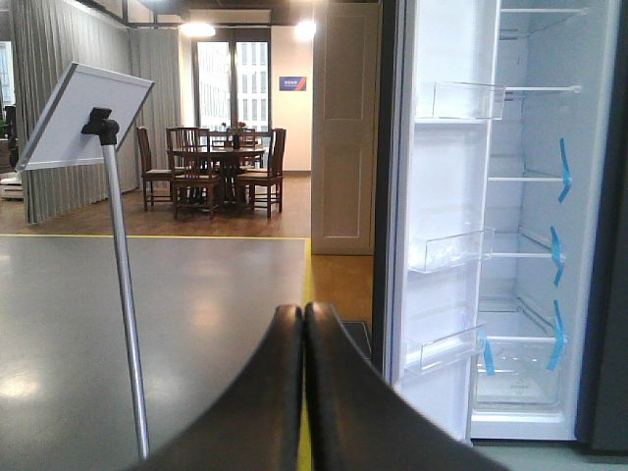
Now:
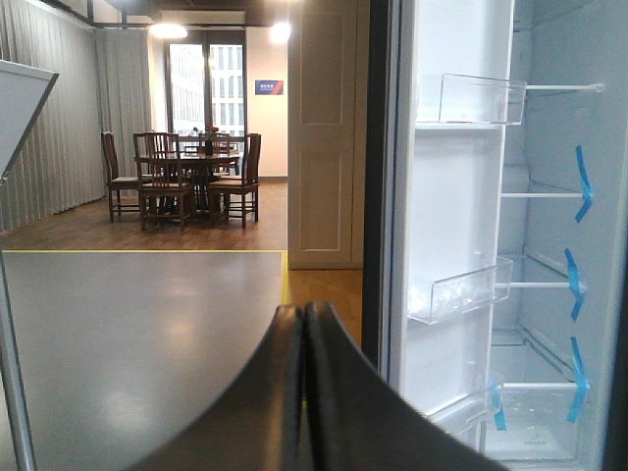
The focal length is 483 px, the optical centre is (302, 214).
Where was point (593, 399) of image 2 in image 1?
[569, 351]
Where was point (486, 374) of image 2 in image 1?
[474, 320]
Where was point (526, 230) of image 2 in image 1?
[521, 211]
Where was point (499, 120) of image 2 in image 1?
[485, 116]
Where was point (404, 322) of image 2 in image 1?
[405, 271]
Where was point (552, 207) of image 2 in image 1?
[541, 191]
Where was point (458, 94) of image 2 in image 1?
[451, 96]
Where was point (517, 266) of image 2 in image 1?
[513, 243]
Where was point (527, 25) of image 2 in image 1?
[524, 33]
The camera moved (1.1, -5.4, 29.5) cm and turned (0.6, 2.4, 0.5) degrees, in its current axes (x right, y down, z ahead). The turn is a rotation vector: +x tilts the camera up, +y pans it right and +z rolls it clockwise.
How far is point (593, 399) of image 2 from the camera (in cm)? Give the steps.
In image 1: (569, 351)
Lens distortion: small
Corrected for the turn = (569, 351) rotated by (-0.6, -2.4, -0.5) degrees = (545, 351)
Parallax in x = 545 - 593 = -48 px
Pixels from centre = 545 - 302 = 243 px
Depth = (focal length · move right - pixels from centre · move ahead) / parallax = (483 · 1.1 - 243 · 29.5) / (-48) = (531.3 - 7168.5) / (-48) = -6637.2 / (-48) = 138.3 cm
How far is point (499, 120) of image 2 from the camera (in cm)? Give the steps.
In image 1: (485, 116)
Lens distortion: small
Corrected for the turn = (485, 116) rotated by (-0.6, -2.4, -0.5) degrees = (461, 121)
Parallax in x = 461 - 499 = -38 px
Pixels from centre = 461 - 302 = 159 px
Depth = (focal length · move right - pixels from centre · move ahead) / parallax = (483 · 1.1 - 159 · 29.5) / (-38) = (531.3 - 4690.5) / (-38) = -4159.2 / (-38) = 109.5 cm
